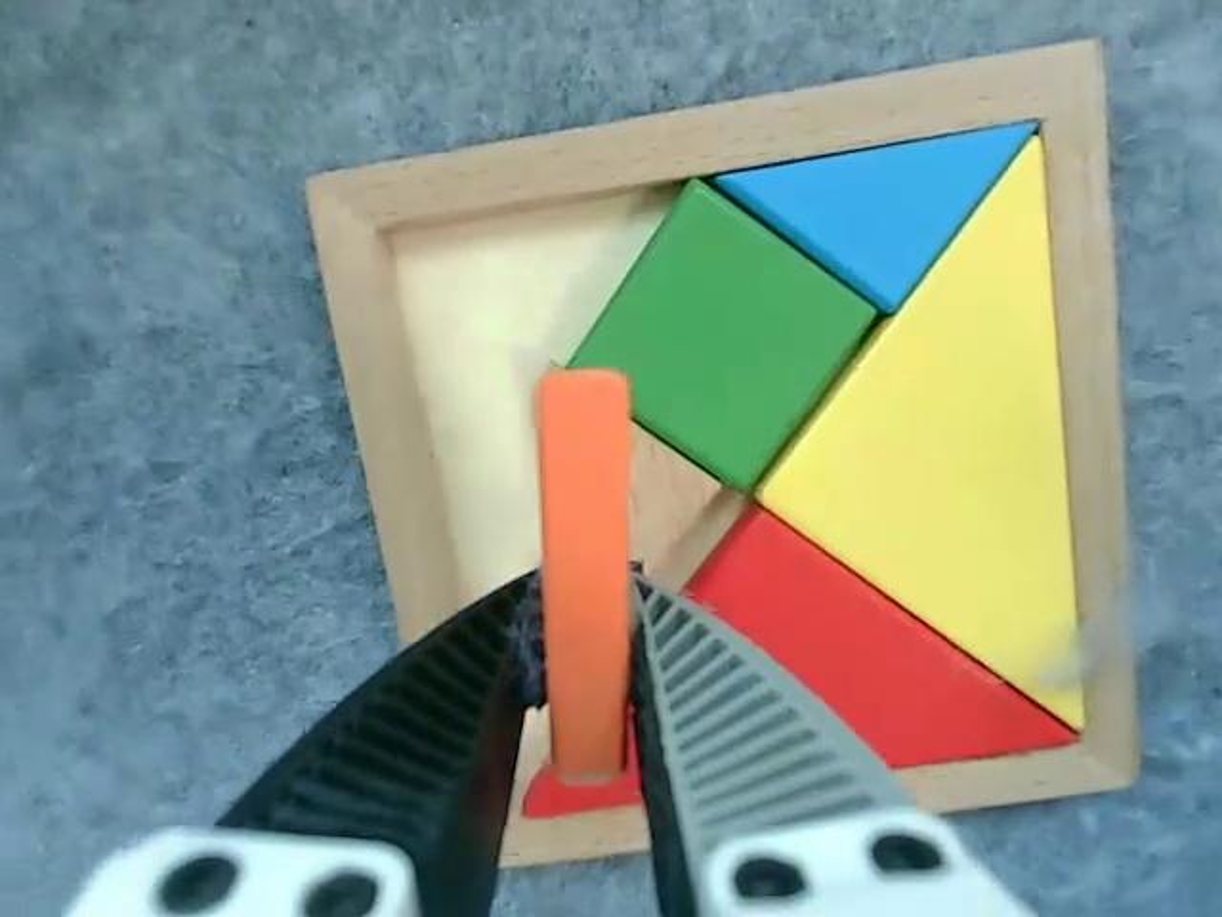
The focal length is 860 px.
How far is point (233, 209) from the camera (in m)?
0.14
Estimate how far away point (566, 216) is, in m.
0.14
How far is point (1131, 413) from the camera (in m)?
0.14
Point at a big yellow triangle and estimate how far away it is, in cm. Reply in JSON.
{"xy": [955, 461], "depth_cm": 13.7}
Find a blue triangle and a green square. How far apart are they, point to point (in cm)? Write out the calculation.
Blue triangle: at (888, 201), depth ≈ 13.0 cm
Green square: at (726, 325), depth ≈ 13.4 cm
Difference in the image plane ≈ 3.0 cm
Depth difference = 13.4 − 13.0 = 0.4 cm
Straight-line distance = √(difference in the image plane² + depth difference²) = √(3.0² + 0.4²) = 3.0 cm
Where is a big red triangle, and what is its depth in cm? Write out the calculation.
Location: (860, 640)
Opposite edges: (713, 552), (993, 756)
Apparent span = √((993 − 713)² + (756 − 552)²) = 346 px
Physical span ≈ 5.9 cm
Distance from the camera = focal length × physical span / apparent span = 860 × 5.9 / 346 = 14.7 cm
